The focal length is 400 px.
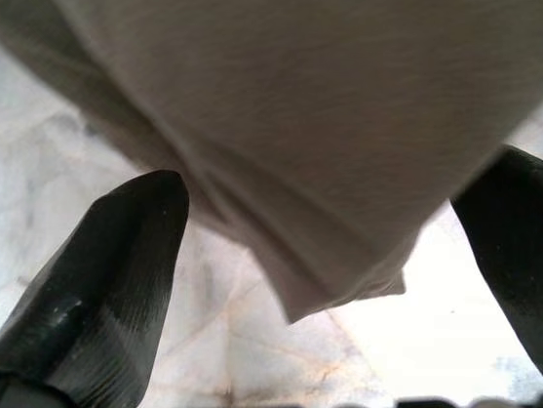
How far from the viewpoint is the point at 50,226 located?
2.663 ft

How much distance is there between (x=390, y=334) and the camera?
66.4cm

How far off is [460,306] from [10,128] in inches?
41.65

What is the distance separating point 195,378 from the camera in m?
0.667

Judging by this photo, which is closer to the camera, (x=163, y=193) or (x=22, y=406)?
(x=22, y=406)

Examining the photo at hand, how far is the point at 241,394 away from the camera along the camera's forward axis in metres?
0.650

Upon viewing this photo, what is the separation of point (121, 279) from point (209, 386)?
0.673 metres

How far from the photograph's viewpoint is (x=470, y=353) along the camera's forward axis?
64.0 cm

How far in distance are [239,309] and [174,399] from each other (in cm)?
17.9

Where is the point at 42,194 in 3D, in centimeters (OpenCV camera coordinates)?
(-50.6, -2.1, 84.4)

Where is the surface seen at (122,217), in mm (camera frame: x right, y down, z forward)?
(-26, 2, 68)

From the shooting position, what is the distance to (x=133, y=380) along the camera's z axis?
0.069 meters

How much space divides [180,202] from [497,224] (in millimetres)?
69

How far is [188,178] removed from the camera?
0.338ft

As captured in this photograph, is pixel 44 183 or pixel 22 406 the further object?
pixel 44 183

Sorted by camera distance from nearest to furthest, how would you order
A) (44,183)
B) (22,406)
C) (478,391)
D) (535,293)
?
(22,406)
(535,293)
(478,391)
(44,183)

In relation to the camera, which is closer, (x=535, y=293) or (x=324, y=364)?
(x=535, y=293)

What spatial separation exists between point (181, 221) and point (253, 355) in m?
0.632

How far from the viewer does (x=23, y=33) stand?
0.266ft

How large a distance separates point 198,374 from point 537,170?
0.689 meters

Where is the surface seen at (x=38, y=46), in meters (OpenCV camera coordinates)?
(-0.051, -0.034, 0.083)

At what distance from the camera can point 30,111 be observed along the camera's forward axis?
3.077 ft

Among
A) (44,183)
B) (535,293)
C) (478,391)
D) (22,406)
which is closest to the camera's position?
(22,406)
